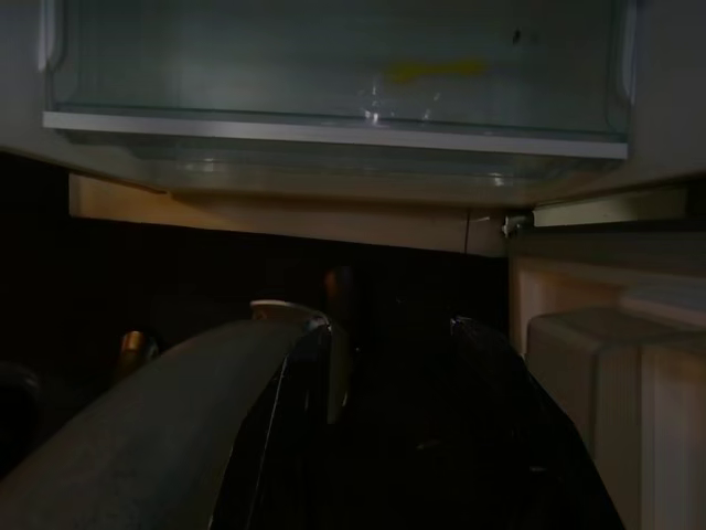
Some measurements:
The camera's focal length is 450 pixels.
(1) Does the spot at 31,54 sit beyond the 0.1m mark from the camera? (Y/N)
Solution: Y
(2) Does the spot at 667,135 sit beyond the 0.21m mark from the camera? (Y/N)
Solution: Y
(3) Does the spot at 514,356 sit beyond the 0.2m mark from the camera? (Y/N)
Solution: N
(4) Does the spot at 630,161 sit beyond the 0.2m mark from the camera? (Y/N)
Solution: Y
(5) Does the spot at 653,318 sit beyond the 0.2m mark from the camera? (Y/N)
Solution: Y
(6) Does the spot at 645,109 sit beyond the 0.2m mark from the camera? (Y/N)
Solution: Y
